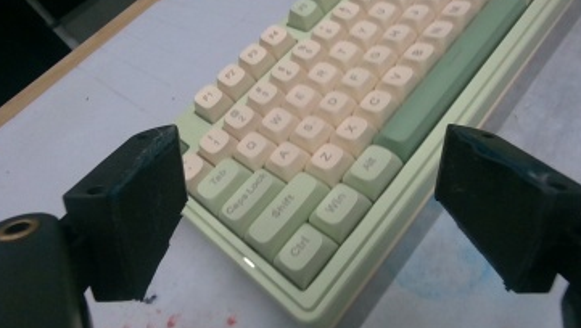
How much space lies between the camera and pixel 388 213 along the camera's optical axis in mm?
145

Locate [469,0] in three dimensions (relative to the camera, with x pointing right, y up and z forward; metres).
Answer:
(0.099, 0.090, 0.192)

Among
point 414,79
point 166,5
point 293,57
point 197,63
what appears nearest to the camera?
point 414,79

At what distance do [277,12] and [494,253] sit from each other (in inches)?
10.85

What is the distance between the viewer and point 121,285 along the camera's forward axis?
0.246 feet

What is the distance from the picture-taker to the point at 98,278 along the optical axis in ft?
0.24

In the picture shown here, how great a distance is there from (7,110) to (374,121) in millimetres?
436

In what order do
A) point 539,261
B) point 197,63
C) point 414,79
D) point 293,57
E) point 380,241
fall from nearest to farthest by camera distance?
point 539,261
point 380,241
point 414,79
point 293,57
point 197,63

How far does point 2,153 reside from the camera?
12.39 inches

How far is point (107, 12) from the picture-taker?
146.3 centimetres

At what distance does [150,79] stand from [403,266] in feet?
0.86

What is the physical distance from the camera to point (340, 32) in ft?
0.67

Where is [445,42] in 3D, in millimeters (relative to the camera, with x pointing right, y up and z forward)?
(80, 63, 180)

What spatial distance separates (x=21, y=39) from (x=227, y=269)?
1621 mm

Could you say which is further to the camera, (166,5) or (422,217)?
(166,5)

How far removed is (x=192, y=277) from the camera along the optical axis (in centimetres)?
18.0

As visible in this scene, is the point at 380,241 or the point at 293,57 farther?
the point at 293,57

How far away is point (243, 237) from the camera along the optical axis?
155mm

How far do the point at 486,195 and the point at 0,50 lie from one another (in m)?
1.75

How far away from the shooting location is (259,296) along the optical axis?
0.16 m

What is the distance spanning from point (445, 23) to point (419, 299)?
0.462 feet

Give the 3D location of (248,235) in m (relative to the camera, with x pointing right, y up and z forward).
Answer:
(-0.018, -0.031, 0.148)
